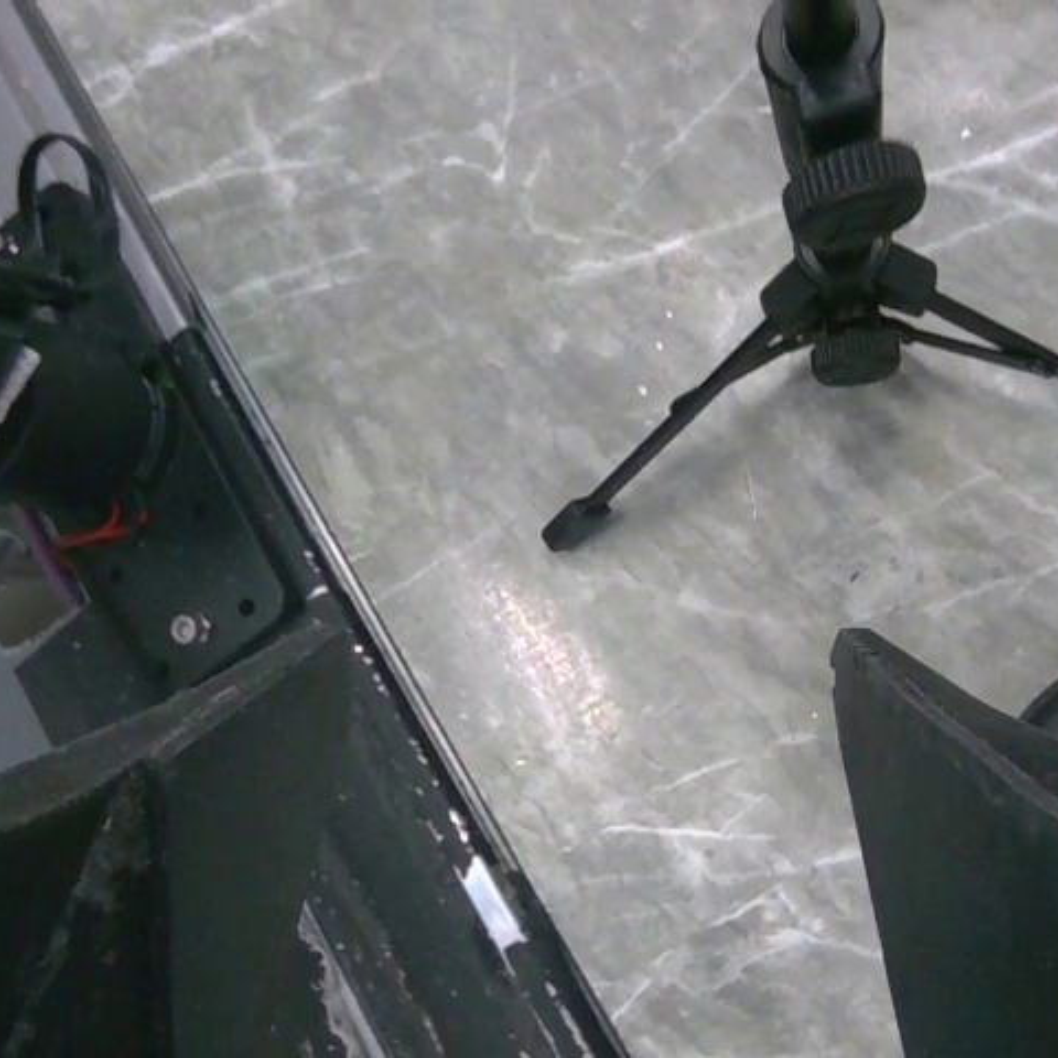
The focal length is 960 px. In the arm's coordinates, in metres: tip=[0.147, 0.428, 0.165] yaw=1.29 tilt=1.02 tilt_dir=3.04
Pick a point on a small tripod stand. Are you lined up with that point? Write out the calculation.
Small tripod stand: at (849, 281)
Where the gripper would land, going straight down: (743, 645)
Error right in the picture ≈ 0.038 m
Error up in the picture ≈ 0.087 m
Picture right, in the arm's axes = (cos(yaw), sin(yaw)) = (cos(1.29), sin(1.29)) = (0.277, 0.961)
Picture up, in the arm's axes = (-sin(yaw), cos(yaw)) = (-0.961, 0.277)
Move = error right × picture right + error up × picture up = 0.038 × (0.277, 0.961) + 0.087 × (-0.961, 0.277) = (-0.073, 0.061) m
Target = tip + move = (0.147, 0.428) + (-0.073, 0.061) = (0.074, 0.489) m
Distance to move = √((-0.073)² + 0.061²) = 0.095 m
Lined up (within 0.02 m)? 0.095 ≥ 0.02, so no
